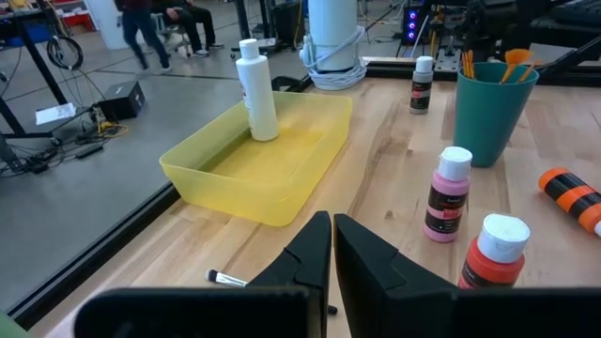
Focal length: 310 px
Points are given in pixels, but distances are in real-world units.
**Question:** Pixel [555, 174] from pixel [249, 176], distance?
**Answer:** About 0.38 m.

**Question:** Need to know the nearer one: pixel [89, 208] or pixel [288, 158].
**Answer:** Pixel [288, 158].

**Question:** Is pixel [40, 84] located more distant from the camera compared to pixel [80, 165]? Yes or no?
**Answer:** Yes.

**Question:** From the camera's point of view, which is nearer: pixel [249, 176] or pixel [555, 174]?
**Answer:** Pixel [555, 174].

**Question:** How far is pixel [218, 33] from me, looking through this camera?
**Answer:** About 4.31 m.

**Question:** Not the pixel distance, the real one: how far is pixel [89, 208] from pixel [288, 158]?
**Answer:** About 1.76 m.

